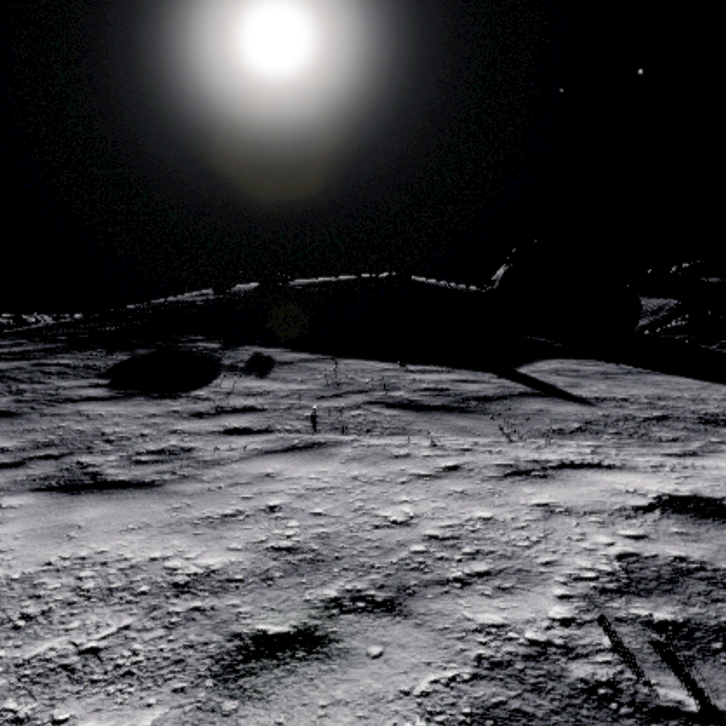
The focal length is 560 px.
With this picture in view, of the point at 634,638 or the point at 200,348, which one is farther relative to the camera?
the point at 200,348

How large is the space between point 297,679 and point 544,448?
147 inches

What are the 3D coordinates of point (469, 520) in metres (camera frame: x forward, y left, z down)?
(2.90, -0.53, 0.82)

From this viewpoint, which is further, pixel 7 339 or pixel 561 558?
pixel 7 339

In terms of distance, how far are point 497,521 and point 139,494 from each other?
7.94ft

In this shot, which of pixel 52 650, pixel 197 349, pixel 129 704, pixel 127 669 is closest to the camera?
pixel 129 704

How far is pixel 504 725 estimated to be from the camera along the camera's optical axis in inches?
58.1

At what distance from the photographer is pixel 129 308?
2001cm

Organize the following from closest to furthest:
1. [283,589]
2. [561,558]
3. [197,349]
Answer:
[283,589] → [561,558] → [197,349]

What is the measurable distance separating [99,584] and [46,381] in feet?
26.6

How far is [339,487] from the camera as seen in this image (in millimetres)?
3617

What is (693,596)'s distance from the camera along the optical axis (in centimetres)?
214

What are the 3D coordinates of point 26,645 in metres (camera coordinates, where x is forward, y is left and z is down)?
(1.85, 1.24, 1.05)

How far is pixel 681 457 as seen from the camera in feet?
15.2

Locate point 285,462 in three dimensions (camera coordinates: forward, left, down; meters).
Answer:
(4.38, 0.63, 0.82)

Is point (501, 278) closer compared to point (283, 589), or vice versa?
point (283, 589)

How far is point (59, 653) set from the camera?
1.79 meters

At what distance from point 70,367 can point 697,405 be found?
1045 cm

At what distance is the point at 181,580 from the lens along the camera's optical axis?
2326mm

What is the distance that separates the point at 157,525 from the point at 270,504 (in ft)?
2.24

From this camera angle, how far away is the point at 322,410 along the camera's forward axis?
22.2 feet

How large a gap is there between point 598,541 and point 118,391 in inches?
286

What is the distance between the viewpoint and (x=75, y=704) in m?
1.53
